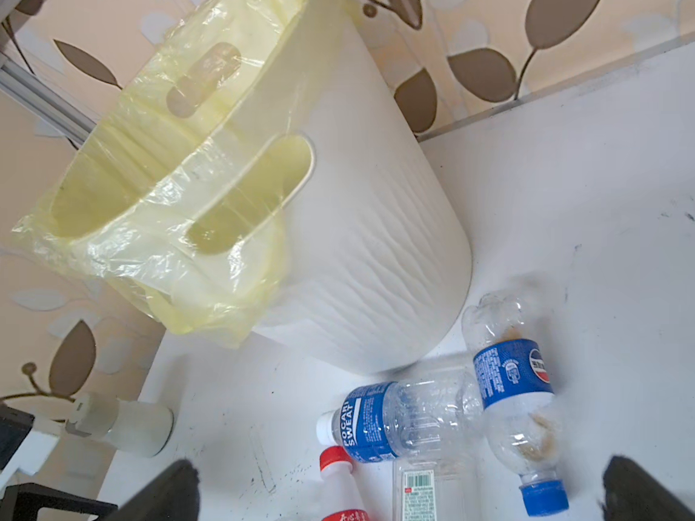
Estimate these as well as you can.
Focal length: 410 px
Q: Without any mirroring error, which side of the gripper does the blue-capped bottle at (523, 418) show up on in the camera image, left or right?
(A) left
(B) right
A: (B) right
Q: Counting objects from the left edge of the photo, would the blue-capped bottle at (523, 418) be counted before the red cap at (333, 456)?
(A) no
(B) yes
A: (A) no
